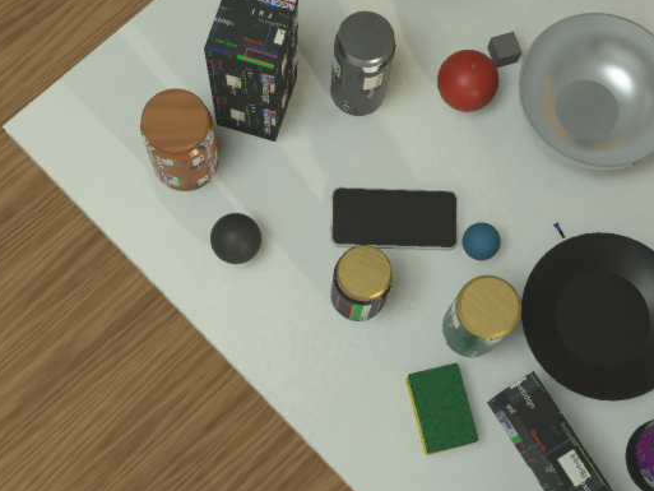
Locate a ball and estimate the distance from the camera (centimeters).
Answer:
(481,241), 121.2 centimeters

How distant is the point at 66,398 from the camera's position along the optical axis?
1808 millimetres

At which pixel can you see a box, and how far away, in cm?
(562, 466), 110.1 cm

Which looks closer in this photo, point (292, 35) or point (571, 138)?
point (292, 35)

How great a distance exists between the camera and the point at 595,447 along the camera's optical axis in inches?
47.15

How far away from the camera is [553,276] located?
4.055 ft

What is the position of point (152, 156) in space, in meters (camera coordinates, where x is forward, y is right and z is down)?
(1.173, -0.185, -0.094)

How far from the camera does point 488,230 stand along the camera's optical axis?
3.992 ft

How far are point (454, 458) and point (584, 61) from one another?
49.3 cm

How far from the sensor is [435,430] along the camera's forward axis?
1169 millimetres

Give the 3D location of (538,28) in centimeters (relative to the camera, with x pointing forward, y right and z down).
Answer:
(132.9, 25.5, -26.1)

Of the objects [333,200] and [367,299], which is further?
[333,200]

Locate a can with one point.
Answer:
(481, 315)

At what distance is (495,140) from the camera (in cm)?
128.9

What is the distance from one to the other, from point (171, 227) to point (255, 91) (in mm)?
198

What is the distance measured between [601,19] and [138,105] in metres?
0.544

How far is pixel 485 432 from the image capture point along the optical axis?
3.929ft

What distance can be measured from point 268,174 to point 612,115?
41.2 cm

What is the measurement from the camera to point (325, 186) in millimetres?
1267

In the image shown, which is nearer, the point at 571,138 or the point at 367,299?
the point at 367,299
